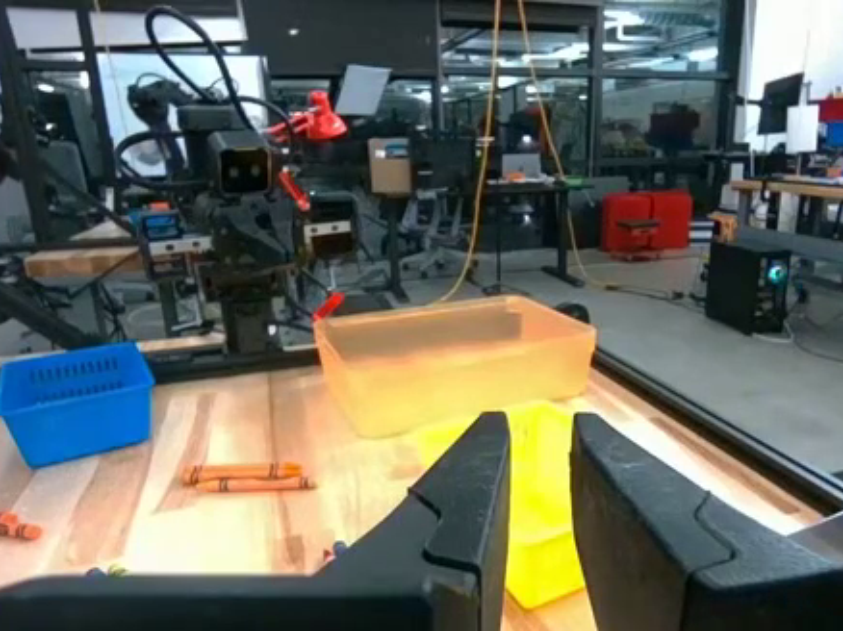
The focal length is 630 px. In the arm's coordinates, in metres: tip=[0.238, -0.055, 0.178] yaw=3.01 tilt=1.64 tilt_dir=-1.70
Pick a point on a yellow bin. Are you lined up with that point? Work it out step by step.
Yellow bin: pixel (543, 560)
Spot straight below the gripper: below the image
Offset right in the image: about 0.016 m
Offset up in the image: about 0.187 m
Image right, in the arm's axes = (cos(yaw), sin(yaw)) = (cos(3.01), sin(3.01)) = (-0.991, 0.131)
Image up, in the arm's axes = (-sin(yaw), cos(yaw)) = (-0.131, -0.991)
Move = offset right * image right + offset up * image up = 0.016 * (-0.991, 0.131) + 0.187 * (-0.131, -0.991) = (-0.040, -0.183) m
Goal = tip + move = (0.238, -0.055) + (-0.040, -0.183) = (0.198, -0.238) m
Length of the move = sqrt((-0.040)^2 + (-0.183)^2) = 0.187 m
Lined up (within 0.02 m)? 0.187 >= 0.02, so no
